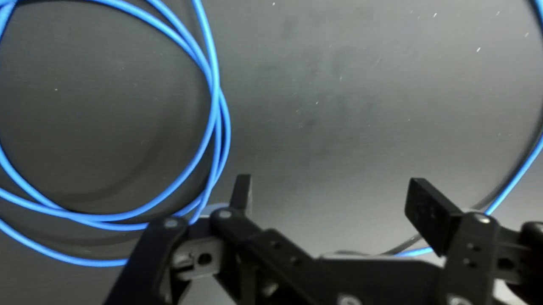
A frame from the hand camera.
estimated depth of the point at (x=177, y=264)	0.106 m.
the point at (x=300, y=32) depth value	0.254 m.
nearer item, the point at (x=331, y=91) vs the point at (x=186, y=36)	The point at (x=186, y=36).
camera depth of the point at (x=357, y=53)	0.267 m.
